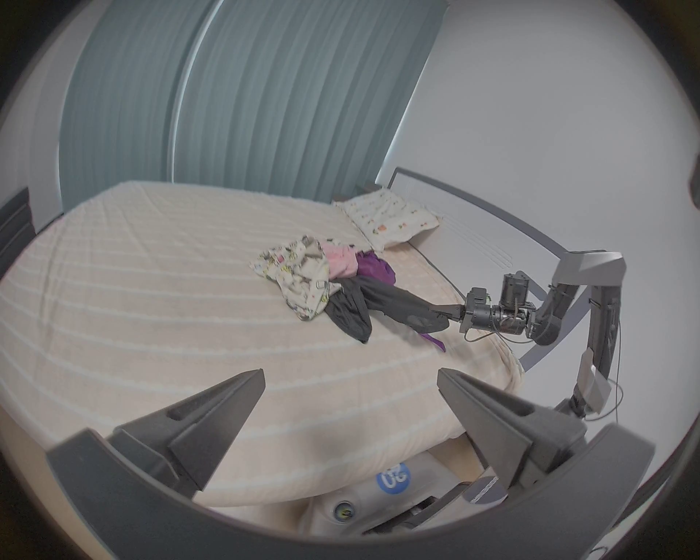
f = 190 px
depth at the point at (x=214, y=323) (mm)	348
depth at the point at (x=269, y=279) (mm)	519
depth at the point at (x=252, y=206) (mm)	921
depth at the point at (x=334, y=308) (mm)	503
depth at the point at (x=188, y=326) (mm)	316
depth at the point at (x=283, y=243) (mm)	706
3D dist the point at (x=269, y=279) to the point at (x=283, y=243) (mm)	235
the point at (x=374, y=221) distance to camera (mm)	1068
